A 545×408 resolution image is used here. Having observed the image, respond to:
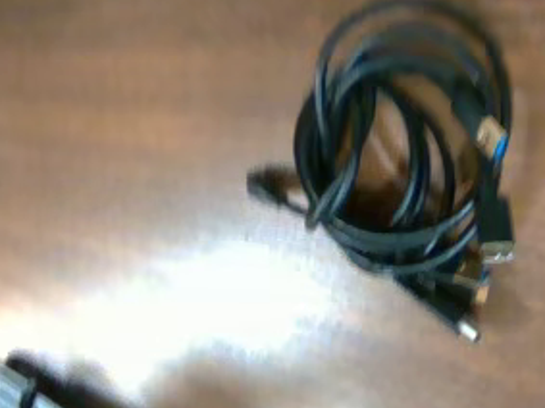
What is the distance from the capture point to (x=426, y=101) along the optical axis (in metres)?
0.316

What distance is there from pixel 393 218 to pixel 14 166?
448 millimetres

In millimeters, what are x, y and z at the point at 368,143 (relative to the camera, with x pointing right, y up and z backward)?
(54, 34, -344)

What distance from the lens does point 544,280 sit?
0.289m

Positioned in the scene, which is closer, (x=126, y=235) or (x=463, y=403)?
(x=463, y=403)

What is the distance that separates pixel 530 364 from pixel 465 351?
3.3cm

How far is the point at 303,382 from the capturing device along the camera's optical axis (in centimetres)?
40.3

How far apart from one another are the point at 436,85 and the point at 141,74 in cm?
25.1

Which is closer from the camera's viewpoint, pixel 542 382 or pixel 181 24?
pixel 542 382

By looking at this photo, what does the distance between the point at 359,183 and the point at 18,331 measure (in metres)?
0.473

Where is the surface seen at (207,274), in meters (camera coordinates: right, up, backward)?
(-0.046, -0.049, -0.453)

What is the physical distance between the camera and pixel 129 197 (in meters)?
0.505

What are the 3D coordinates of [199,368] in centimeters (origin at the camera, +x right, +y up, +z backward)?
(-5.3, -12.0, -47.3)

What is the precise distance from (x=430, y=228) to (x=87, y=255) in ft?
1.150

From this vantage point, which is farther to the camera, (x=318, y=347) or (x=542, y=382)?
(x=318, y=347)

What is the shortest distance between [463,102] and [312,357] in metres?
0.186

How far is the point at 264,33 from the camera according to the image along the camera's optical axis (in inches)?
15.15

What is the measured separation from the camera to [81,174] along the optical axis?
0.551 m

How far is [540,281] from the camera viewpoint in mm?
290

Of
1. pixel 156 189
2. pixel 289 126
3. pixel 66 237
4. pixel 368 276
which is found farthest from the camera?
pixel 66 237

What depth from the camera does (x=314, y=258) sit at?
0.382 meters

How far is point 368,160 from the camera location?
34.6cm

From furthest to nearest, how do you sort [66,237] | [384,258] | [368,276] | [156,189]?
1. [66,237]
2. [156,189]
3. [368,276]
4. [384,258]
